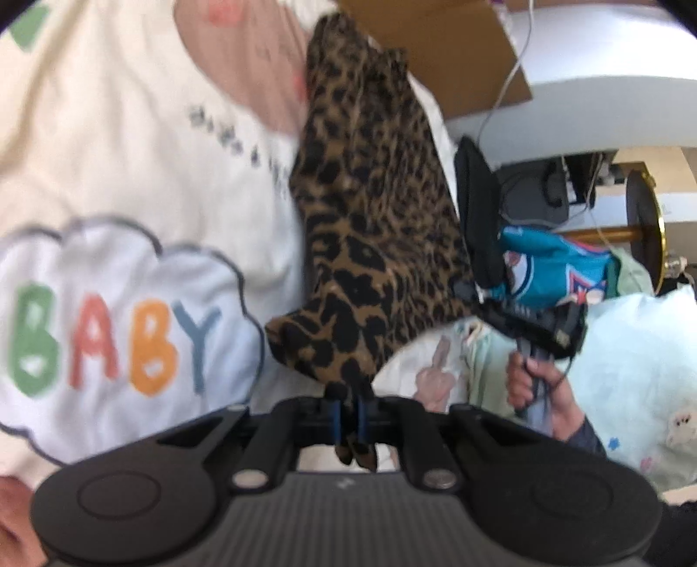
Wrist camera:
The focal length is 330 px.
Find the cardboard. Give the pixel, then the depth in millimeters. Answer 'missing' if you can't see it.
x=440, y=57, 438 mm
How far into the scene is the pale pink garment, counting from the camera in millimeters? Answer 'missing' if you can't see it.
missing
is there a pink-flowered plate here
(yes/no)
no
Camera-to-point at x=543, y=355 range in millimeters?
386
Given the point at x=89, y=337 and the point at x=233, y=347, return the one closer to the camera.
point at x=89, y=337
